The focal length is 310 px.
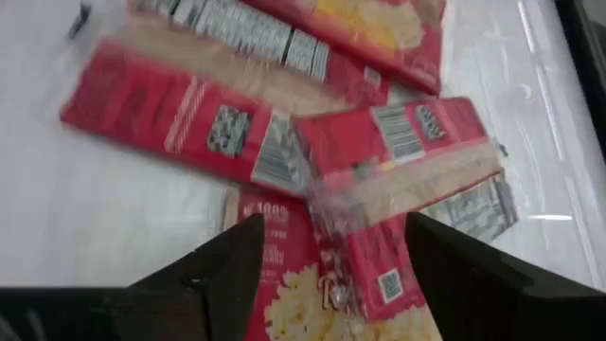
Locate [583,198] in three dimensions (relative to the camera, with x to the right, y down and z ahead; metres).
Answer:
(0.252, 0.024, 0.274)

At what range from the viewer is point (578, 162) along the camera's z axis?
0.937ft

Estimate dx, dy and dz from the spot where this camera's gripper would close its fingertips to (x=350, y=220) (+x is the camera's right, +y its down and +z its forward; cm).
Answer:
(1.1, 0.4, 3.0)

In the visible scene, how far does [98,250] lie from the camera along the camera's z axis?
0.12 m

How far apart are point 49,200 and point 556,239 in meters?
0.33

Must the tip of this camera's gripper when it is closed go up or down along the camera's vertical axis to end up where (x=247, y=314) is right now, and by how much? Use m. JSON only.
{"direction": "down", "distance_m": 0.022}

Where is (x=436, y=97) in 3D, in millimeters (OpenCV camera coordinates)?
(98, -55, 224)

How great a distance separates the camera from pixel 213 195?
149mm

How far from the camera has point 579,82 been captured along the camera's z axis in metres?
0.33

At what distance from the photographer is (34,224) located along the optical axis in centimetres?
11.9

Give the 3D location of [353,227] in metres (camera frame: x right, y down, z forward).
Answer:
(0.022, 0.025, 0.139)

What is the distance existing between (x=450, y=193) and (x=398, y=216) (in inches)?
1.84

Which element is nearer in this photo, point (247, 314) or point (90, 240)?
point (247, 314)

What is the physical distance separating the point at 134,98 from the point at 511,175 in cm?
26.7

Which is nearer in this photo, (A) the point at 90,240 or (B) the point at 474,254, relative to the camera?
(B) the point at 474,254

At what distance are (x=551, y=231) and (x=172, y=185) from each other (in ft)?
0.92

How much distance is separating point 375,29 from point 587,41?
0.948 ft

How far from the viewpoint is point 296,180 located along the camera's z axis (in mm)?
151

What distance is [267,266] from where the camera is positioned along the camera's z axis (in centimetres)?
13.8

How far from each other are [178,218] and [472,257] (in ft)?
0.39

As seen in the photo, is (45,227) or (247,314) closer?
(247,314)

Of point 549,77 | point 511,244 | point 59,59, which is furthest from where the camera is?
point 549,77

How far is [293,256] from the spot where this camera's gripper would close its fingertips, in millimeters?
43

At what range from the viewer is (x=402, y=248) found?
14.9 cm

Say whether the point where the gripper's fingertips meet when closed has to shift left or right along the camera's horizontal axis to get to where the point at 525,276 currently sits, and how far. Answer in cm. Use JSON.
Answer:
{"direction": "right", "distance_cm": 3.5}

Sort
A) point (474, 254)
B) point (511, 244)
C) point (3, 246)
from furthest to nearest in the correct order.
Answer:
point (511, 244) > point (3, 246) > point (474, 254)

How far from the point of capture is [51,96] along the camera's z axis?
133 millimetres
